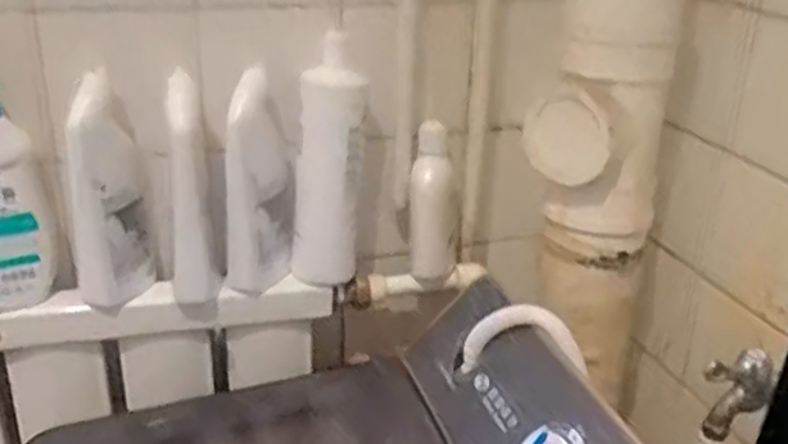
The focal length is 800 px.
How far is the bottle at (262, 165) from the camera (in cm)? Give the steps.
Edges: (259, 65), (258, 293)
Physical size ≈ 24.3 cm
Apparent size = sqrt((259 - 258)^2 + (293 - 65)^2) = 228 px
Distance = focal length * physical size / apparent size = 800 * 24.3 / 228 = 85.3 cm
